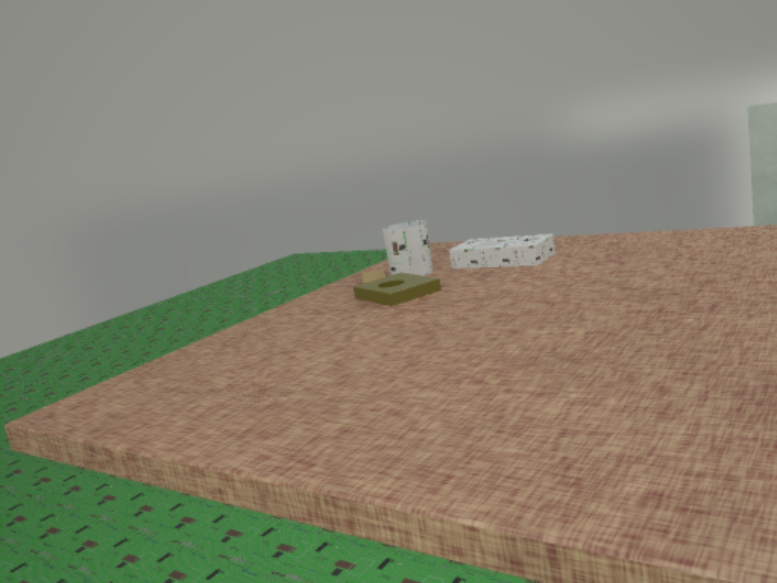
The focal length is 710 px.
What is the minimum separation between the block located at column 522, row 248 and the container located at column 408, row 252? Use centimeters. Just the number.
3
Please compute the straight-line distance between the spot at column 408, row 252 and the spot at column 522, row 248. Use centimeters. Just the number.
16
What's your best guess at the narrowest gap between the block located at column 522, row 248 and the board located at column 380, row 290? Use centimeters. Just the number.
9
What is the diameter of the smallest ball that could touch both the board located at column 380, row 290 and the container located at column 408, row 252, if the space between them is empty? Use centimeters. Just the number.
3
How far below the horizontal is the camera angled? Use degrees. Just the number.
13
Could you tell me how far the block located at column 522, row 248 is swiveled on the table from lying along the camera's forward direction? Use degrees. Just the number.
56
